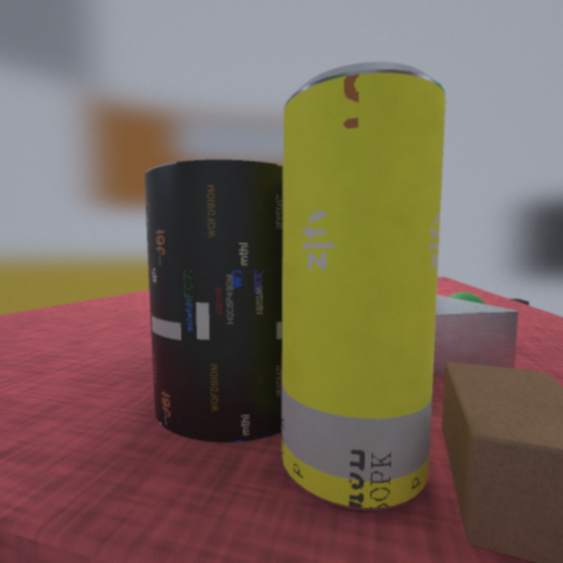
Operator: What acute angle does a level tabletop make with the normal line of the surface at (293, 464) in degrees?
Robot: 0°
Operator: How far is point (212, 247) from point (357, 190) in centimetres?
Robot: 6.5cm
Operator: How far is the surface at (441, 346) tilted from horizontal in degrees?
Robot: 90°
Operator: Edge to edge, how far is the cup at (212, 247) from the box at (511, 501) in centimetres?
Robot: 6.0cm
